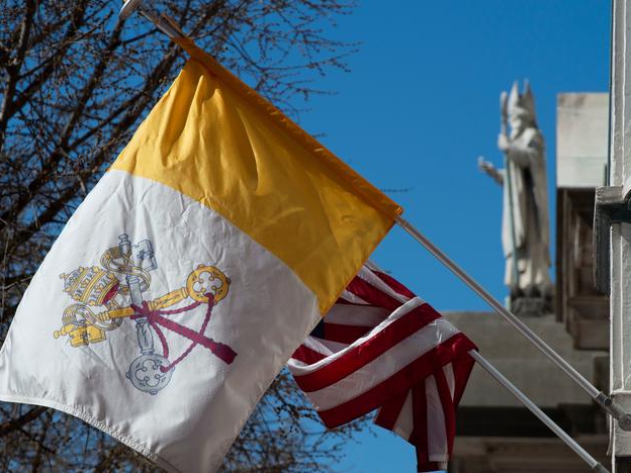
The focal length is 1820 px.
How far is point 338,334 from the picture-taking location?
1130 cm

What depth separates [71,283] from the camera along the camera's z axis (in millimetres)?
10542

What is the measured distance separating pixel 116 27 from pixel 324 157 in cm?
475

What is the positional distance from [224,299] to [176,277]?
325 mm

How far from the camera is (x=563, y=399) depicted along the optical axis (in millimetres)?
19807

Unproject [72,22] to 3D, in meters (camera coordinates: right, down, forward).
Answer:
(-1.98, -1.74, 14.78)

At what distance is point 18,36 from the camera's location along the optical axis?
1457 centimetres

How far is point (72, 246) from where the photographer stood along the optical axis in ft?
35.1

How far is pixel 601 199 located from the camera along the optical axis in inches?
443

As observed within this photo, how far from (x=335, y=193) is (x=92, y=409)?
2014 millimetres

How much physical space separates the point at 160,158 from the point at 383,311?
1.71m

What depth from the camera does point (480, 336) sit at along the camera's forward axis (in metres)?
20.7

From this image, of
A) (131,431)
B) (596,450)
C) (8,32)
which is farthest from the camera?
(596,450)

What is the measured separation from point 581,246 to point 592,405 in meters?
1.93

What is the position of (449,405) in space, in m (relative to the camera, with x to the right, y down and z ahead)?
(0.82, 1.04, 11.15)

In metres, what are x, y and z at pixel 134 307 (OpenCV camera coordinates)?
(-1.02, 0.40, 10.28)

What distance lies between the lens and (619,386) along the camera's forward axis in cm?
1088

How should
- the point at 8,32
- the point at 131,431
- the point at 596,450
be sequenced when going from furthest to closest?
1. the point at 596,450
2. the point at 8,32
3. the point at 131,431

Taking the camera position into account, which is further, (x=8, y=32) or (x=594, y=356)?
(x=594, y=356)

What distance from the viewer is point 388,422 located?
1111 centimetres

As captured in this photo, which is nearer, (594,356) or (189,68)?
(189,68)

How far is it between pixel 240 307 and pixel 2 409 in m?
4.72

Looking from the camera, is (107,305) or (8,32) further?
(8,32)
